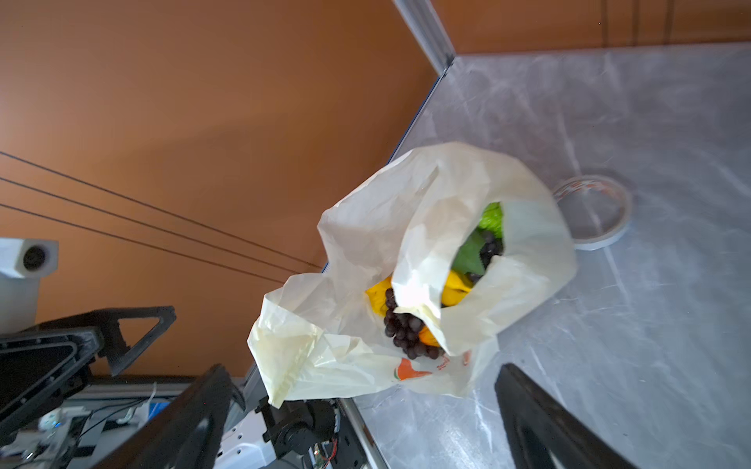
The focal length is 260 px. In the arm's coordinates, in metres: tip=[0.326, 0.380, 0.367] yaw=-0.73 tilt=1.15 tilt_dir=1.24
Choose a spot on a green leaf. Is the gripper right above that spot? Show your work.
Green leaf: pixel (468, 262)
Going straight down, the gripper lands at: (549, 387)
Gap right in the image ≈ -0.042 m
Gap up in the image ≈ 0.142 m
Image right, in the arm's axes = (cos(yaw), sin(yaw)) = (cos(-0.73), sin(-0.73)) = (0.745, -0.667)
Image up, in the arm's axes = (-sin(yaw), cos(yaw)) = (0.667, 0.745)
Move = gap right × image right + gap up × image up = -0.042 × (0.745, -0.667) + 0.142 × (0.667, 0.745) = (0.063, 0.134) m
Goal = tip + move = (0.326, 0.380) + (0.063, 0.134) = (0.389, 0.514) m
Length of the move = √(0.063² + 0.134²) = 0.148 m
Lined up (within 0.02 m)? 0.148 ≥ 0.02, so no
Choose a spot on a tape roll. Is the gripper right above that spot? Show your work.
Tape roll: pixel (603, 184)
Going straight down, the gripper lands at: (549, 387)
Gap right in the image ≈ 0.133 m
Gap up in the image ≈ 0.216 m
Image right, in the arm's axes = (cos(yaw), sin(yaw)) = (cos(-0.73), sin(-0.73)) = (0.745, -0.667)
Image up, in the arm's axes = (-sin(yaw), cos(yaw)) = (0.667, 0.745)
Move = gap right × image right + gap up × image up = 0.133 × (0.745, -0.667) + 0.216 × (0.667, 0.745) = (0.243, 0.072) m
Goal = tip + move = (0.326, 0.380) + (0.243, 0.072) = (0.569, 0.452) m
Length of the move = √(0.243² + 0.072²) = 0.253 m
Lined up (within 0.02 m)? 0.253 ≥ 0.02, so no
